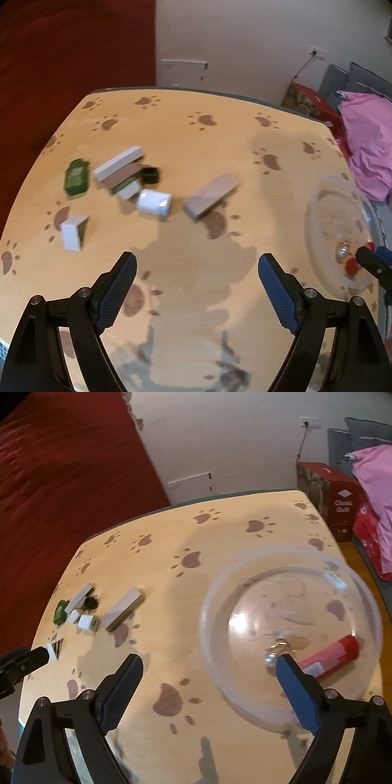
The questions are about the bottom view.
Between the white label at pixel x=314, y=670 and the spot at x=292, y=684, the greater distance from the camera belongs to the white label at pixel x=314, y=670.
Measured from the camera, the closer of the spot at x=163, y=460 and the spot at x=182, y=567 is the spot at x=182, y=567.
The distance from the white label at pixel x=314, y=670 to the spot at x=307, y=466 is 148.5 centimeters.
